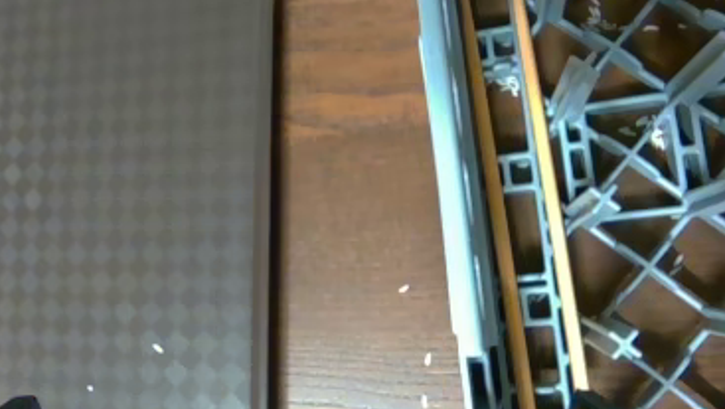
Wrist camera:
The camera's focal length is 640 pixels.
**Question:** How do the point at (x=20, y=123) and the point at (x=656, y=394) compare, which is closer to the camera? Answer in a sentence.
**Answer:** Of the point at (x=656, y=394) and the point at (x=20, y=123), the one nearer the lens is the point at (x=656, y=394).

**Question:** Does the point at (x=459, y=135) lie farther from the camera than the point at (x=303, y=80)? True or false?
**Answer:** false

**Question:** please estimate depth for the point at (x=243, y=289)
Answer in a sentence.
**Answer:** The distance from the camera to the point at (x=243, y=289) is 36.7 centimetres.

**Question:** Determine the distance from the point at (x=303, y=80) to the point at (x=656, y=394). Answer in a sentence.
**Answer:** In the real scene, the point at (x=303, y=80) and the point at (x=656, y=394) are separated by 24.4 centimetres, point to point.

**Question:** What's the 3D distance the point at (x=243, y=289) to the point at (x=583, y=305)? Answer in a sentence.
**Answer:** The Euclidean distance from the point at (x=243, y=289) to the point at (x=583, y=305) measures 18.2 centimetres.

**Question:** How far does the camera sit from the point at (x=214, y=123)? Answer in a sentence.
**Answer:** Along the camera's viewing axis, the point at (x=214, y=123) is 38.2 centimetres out.

